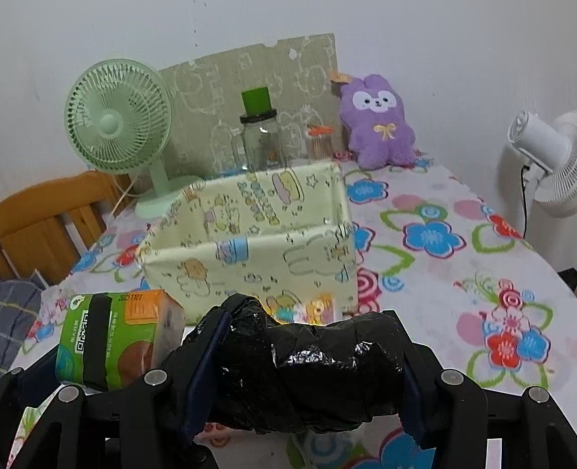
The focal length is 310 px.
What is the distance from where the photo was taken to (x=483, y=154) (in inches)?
27.56

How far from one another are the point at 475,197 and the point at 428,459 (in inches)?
15.65

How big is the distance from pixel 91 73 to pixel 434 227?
0.588 m

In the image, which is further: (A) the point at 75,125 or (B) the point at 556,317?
(A) the point at 75,125

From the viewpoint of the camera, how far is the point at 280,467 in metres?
0.168

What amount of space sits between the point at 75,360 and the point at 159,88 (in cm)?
45.7

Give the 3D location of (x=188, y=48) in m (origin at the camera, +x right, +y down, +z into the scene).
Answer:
(-0.226, -0.413, 0.572)

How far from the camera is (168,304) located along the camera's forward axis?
0.135m

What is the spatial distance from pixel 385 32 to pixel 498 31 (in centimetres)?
32.2

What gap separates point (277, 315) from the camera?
0.260 meters

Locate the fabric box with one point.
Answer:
(251, 236)

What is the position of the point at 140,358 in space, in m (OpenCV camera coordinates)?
(-0.063, 0.052, 0.113)

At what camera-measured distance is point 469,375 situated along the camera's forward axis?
0.194 meters

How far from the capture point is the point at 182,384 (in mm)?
70

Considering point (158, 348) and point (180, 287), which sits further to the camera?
point (180, 287)

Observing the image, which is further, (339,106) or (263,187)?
(339,106)

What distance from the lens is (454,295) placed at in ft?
0.880

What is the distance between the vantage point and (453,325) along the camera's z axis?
240mm
